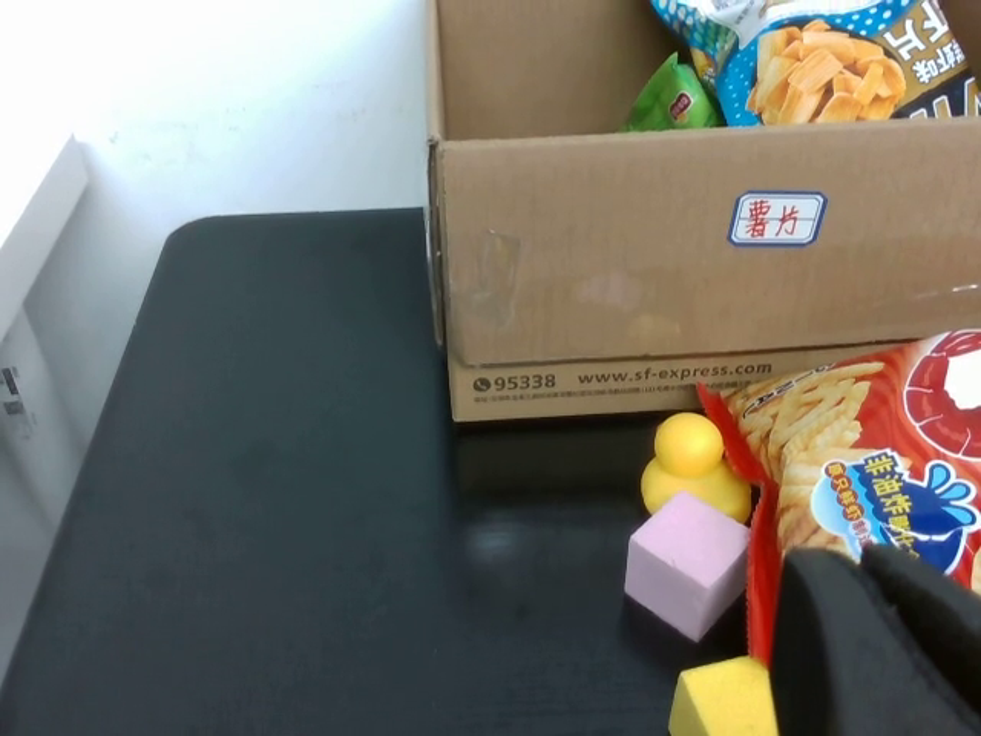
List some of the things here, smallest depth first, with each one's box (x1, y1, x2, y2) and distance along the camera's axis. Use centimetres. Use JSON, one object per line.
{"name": "yellow cube", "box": [668, 656, 779, 736], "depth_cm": 30.7}
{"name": "pink cube", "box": [625, 492, 750, 641], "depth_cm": 35.1}
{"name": "yellow rubber duck", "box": [641, 412, 751, 523], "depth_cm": 39.5}
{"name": "cardboard box", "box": [429, 0, 981, 422], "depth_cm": 39.8}
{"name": "blue snack bag", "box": [651, 0, 979, 126], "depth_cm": 45.7}
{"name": "green snack bag", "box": [621, 54, 722, 132], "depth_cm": 48.8}

